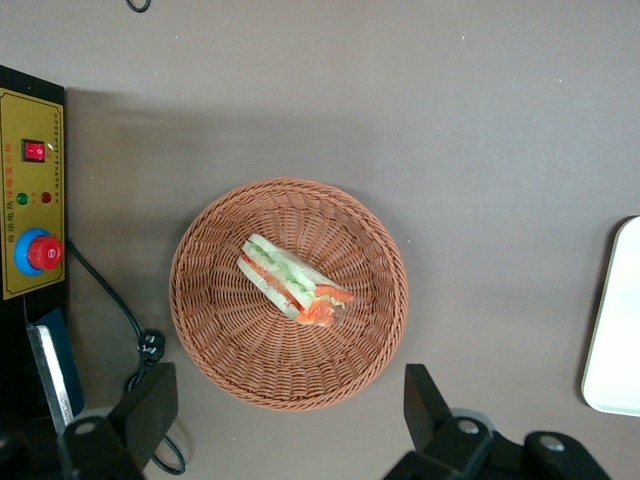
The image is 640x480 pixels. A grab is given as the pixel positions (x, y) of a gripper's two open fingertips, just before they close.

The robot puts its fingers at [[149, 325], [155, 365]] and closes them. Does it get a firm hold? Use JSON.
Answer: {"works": true}

